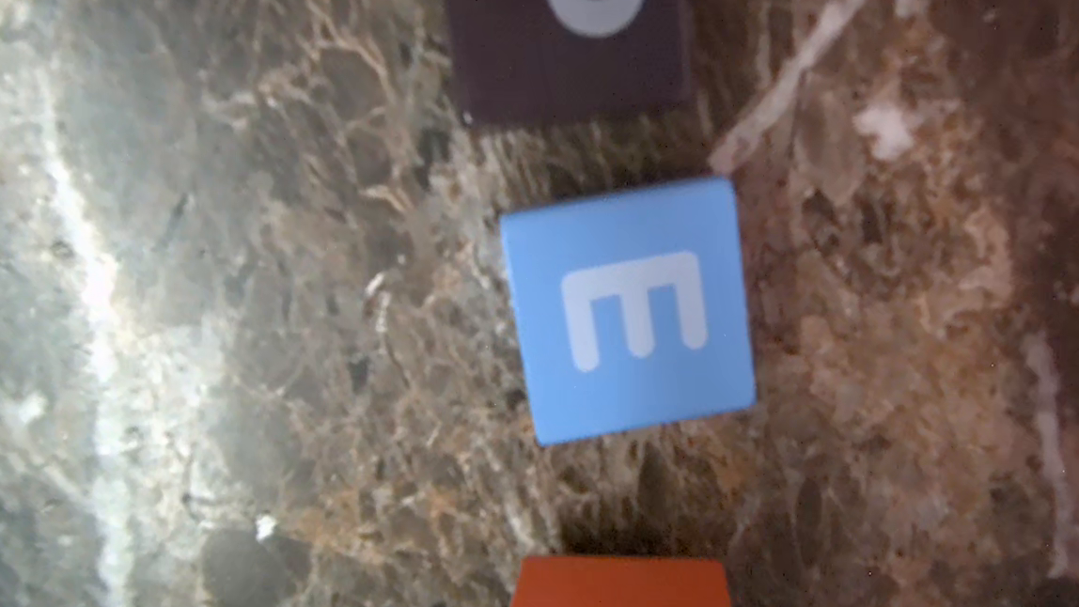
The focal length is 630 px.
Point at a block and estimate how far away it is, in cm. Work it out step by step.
Pixel: (626, 267)
Edge pixels: (613, 193), (654, 424)
Size in the image = sqrt((654 - 613)**2 + (424 - 193)**2) = 235 px
Actual size ~ 2.9 cm
Depth = focal length * actual size / size in the image = 630 * 2.9 / 235 = 7.8 cm
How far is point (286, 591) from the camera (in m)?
0.102
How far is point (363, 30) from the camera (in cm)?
8.9
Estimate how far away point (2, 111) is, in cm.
8.7
